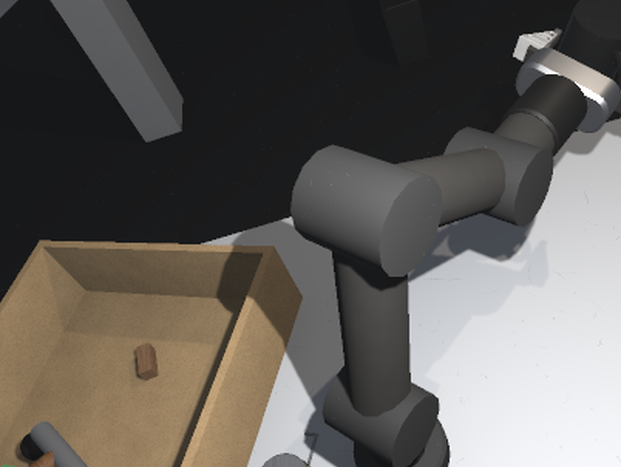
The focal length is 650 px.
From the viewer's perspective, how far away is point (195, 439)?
71.8cm

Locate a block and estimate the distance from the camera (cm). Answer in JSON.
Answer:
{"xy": [147, 361], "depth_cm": 93.9}

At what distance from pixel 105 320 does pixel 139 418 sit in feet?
0.664

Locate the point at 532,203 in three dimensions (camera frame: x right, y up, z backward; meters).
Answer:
(0.228, 0.031, -0.661)

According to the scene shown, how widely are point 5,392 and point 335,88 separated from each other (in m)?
2.177

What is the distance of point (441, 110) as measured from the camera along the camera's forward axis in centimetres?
258.3

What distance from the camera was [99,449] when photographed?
893 mm

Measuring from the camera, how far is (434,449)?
0.711 metres

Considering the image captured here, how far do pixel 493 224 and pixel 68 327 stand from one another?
68.0cm

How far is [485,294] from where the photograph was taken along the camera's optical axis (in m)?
0.861

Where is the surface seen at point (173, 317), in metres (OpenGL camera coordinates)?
(-0.207, -0.128, -1.006)

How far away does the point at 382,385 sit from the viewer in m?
0.599

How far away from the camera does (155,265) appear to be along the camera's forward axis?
3.195ft

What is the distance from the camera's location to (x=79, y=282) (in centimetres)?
108.6
